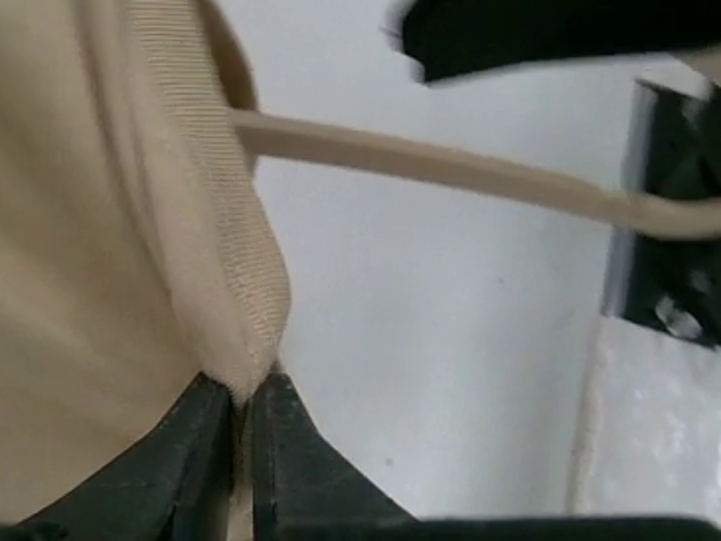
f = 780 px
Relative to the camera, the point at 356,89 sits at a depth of 0.577m.
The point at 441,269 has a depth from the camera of 0.537m.
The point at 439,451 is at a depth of 0.489m.
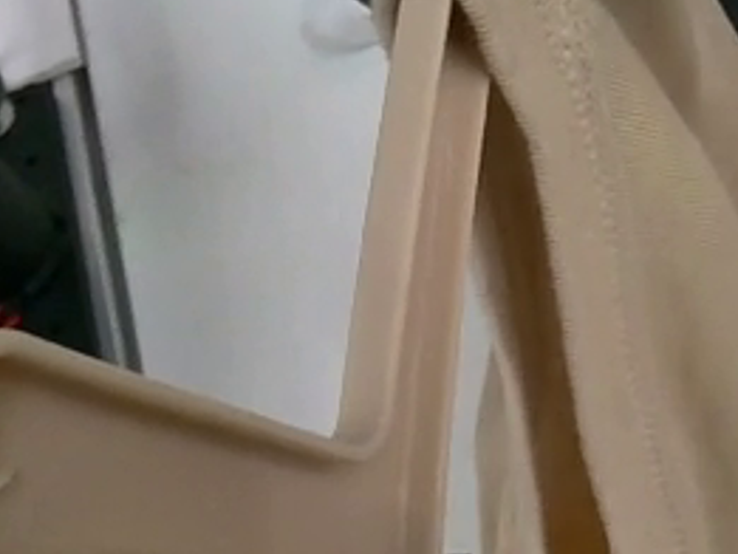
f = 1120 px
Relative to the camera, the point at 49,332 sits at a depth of 0.531m.
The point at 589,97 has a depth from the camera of 0.155m.
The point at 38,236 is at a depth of 0.527m.
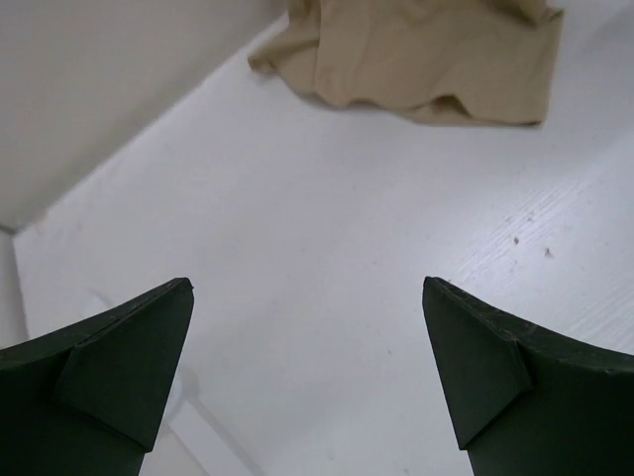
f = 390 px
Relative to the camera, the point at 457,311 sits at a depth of 0.113m.
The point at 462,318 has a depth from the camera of 0.110m.
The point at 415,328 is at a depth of 0.348m.
